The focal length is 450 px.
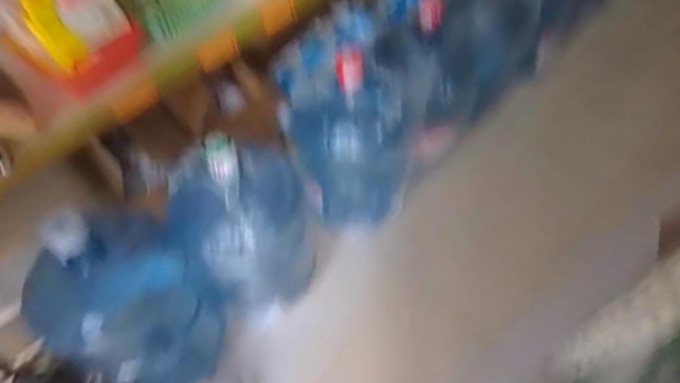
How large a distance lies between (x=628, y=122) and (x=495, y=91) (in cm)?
94.9

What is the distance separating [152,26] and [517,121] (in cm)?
166.1

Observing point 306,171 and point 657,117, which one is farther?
point 657,117

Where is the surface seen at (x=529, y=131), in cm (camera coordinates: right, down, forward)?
(86.0, -27.3, 205.3)

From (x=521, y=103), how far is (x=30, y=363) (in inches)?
78.74

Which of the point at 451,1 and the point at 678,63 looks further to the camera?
the point at 678,63

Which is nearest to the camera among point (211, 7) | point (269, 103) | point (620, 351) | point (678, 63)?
point (620, 351)

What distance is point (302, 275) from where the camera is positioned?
1103 millimetres

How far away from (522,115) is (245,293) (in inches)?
62.31

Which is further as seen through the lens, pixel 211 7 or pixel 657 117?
pixel 657 117

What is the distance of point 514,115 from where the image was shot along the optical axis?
2.07m

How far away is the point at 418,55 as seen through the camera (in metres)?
1.06

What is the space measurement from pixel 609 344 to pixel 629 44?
5.183ft

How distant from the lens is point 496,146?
1932 mm

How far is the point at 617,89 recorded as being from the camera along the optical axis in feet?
6.40

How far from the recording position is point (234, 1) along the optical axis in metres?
0.97

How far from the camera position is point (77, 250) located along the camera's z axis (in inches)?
27.41

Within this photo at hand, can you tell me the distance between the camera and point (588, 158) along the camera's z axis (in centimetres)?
204.8

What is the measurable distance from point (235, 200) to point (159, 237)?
0.628 ft

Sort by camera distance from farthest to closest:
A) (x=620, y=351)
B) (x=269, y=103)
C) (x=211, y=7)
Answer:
(x=269, y=103)
(x=211, y=7)
(x=620, y=351)

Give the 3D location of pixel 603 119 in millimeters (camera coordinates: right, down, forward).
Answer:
(1167, -320, 2010)

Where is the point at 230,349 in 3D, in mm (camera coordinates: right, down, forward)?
(-245, 354, 1012)

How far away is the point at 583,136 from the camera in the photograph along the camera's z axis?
204.1 cm
